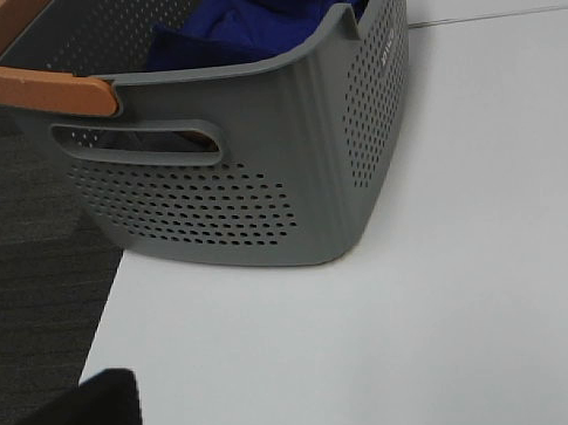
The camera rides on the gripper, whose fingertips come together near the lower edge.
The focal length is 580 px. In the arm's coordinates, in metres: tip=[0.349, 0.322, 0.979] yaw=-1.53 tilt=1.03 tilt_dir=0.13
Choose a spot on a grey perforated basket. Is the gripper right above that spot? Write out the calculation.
Grey perforated basket: at (267, 176)
Going straight down, the gripper lands: below the image
Error right in the image: about -0.086 m
Error up in the image: about 0.231 m
Image right, in the arm's axes = (cos(yaw), sin(yaw)) = (cos(-1.53), sin(-1.53)) = (0.041, -0.999)
Image up, in the arm's axes = (-sin(yaw), cos(yaw)) = (0.999, 0.041)
Move = error right * image right + error up * image up = -0.086 * (0.041, -0.999) + 0.231 * (0.999, 0.041) = (0.227, 0.095) m
Target = tip + move = (0.349, 0.322) + (0.227, 0.095) = (0.576, 0.417) m
Length of the move = sqrt(0.227^2 + 0.095^2) = 0.246 m
Lined up (within 0.02 m)? 0.246 >= 0.02, so no
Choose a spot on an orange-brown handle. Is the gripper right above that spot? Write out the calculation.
Orange-brown handle: at (55, 93)
Going straight down, the gripper lands: below the image
Error right in the image: about -0.194 m
Error up in the image: about 0.237 m
Image right, in the arm's axes = (cos(yaw), sin(yaw)) = (cos(-1.53), sin(-1.53)) = (0.041, -0.999)
Image up, in the arm's axes = (-sin(yaw), cos(yaw)) = (0.999, 0.041)
Move = error right * image right + error up * image up = -0.194 * (0.041, -0.999) + 0.237 * (0.999, 0.041) = (0.229, 0.204) m
Target = tip + move = (0.349, 0.322) + (0.229, 0.204) = (0.578, 0.526) m
Length of the move = sqrt(0.229^2 + 0.204^2) = 0.307 m
Lined up (within 0.02 m)? 0.307 >= 0.02, so no
